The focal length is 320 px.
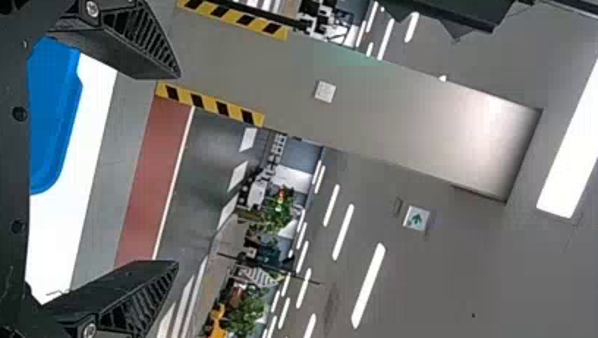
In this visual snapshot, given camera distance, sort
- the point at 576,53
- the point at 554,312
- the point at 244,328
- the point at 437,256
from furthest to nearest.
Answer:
the point at 244,328 > the point at 437,256 > the point at 576,53 > the point at 554,312

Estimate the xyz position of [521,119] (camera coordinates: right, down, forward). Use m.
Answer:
(1.574, -0.355, 2.244)

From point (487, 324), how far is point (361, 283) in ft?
8.406

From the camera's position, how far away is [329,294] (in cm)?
599.6

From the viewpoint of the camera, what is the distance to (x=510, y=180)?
7.455 ft

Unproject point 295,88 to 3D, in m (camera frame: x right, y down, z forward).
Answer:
(-0.026, -0.560, 2.201)

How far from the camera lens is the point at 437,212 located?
3.169 meters

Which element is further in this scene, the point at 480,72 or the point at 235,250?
the point at 235,250

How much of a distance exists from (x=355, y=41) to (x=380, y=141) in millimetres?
6148

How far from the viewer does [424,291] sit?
9.830 ft

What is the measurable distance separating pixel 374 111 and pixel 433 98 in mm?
422

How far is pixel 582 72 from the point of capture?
1998mm

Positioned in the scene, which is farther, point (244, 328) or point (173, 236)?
point (244, 328)

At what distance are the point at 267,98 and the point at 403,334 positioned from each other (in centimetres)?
263.8

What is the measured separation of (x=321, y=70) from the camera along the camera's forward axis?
7.203 feet

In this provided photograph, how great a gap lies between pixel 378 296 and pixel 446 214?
4.972 feet

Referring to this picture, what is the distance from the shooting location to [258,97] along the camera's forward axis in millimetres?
2201

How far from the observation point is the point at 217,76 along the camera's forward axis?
2.178 meters

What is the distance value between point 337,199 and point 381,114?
17.491ft

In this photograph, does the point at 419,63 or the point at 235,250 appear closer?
the point at 419,63

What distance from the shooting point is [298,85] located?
220.0 centimetres

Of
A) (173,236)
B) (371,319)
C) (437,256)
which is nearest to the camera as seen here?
(437,256)

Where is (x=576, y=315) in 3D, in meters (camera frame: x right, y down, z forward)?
(1.407, 0.744, 1.607)
